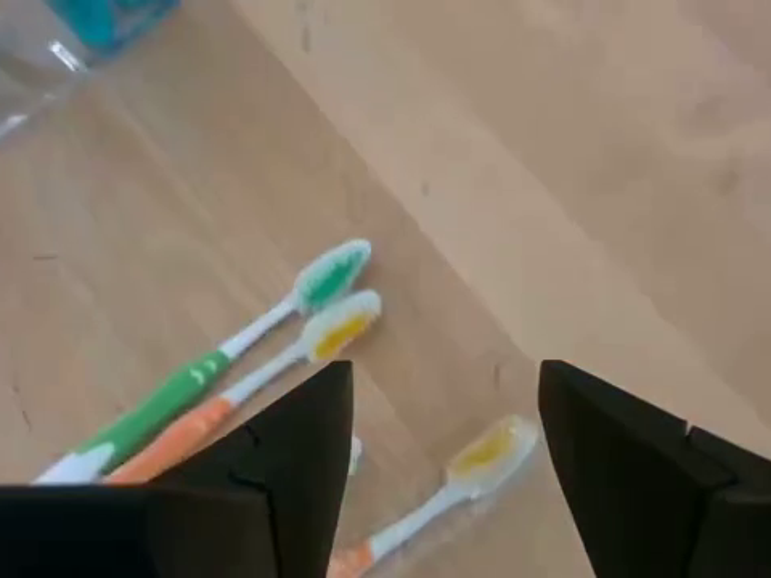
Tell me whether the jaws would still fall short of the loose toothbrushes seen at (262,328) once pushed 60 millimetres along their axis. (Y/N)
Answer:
Y
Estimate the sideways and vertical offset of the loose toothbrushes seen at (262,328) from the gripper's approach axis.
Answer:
To line the gripper up with the loose toothbrushes seen at (262,328) in its own frame, it should move 59 millimetres left and 22 millimetres down.
